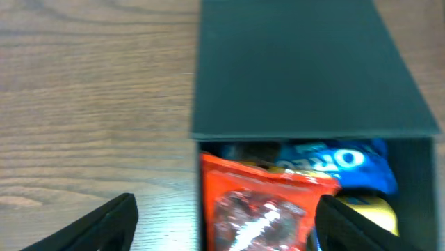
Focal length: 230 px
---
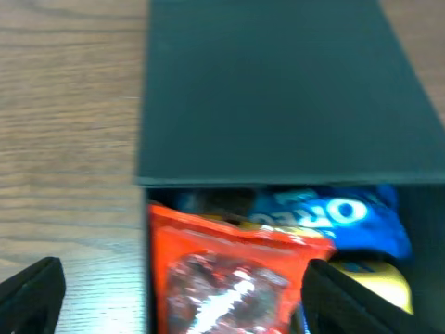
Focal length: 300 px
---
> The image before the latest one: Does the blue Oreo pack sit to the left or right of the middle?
right
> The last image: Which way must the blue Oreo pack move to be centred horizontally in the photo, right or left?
left
